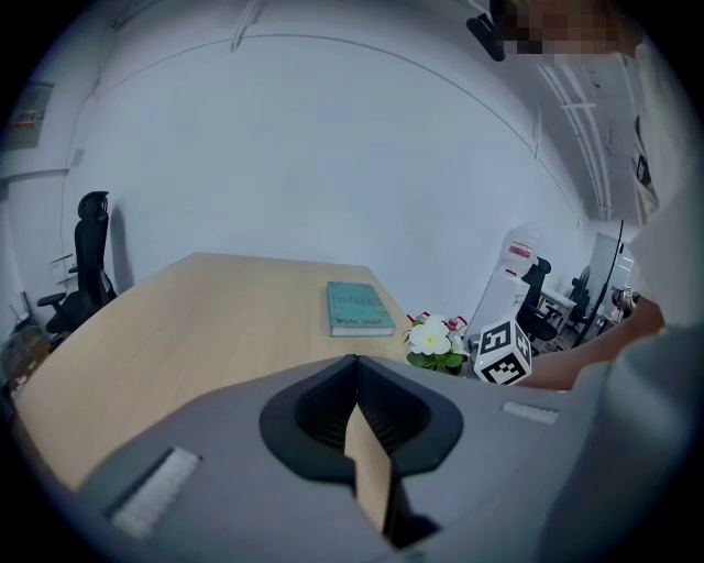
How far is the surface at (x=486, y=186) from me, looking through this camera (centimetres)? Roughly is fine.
92 cm.
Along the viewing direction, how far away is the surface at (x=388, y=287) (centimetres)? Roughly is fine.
107 cm.
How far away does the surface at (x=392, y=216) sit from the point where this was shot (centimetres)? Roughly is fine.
89 cm.
